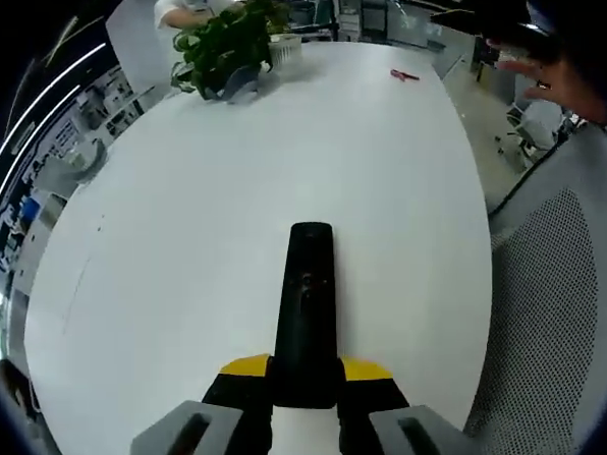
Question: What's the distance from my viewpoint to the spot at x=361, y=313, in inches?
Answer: 6.3 in

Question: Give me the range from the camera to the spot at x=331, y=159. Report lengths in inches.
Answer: 10.5 in

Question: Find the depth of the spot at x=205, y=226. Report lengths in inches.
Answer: 9.2 in

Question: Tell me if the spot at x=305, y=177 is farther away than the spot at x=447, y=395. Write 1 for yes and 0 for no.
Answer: 1

